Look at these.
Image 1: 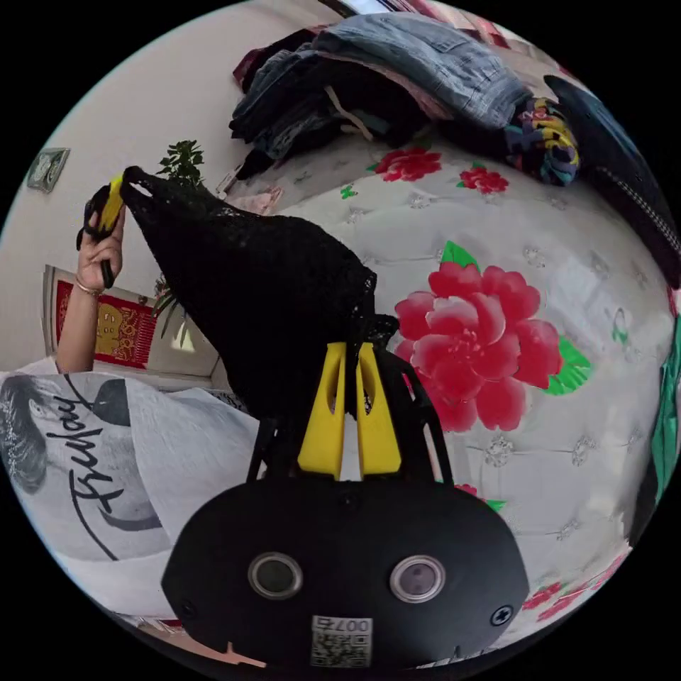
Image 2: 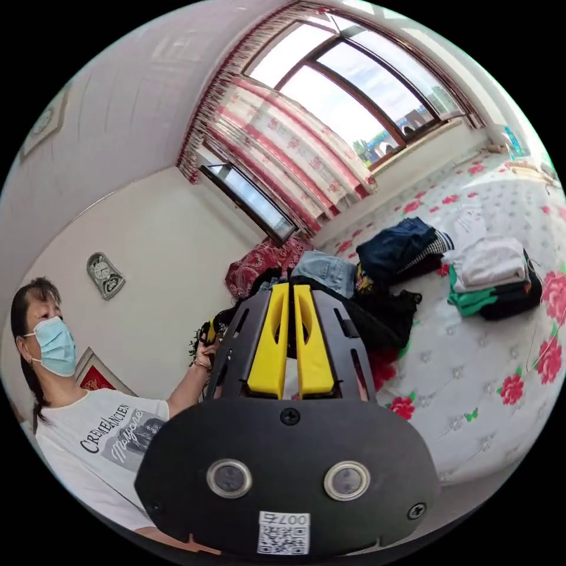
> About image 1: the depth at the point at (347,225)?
314 mm
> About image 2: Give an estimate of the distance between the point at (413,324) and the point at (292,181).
1816 mm
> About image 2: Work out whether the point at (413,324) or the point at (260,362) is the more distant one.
the point at (413,324)
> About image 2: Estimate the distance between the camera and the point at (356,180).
1378 mm
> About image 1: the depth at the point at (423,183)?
251 mm
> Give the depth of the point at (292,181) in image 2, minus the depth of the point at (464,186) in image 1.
1433 mm
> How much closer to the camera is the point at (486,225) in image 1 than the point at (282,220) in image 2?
1798 mm
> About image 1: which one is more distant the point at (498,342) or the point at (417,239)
the point at (417,239)
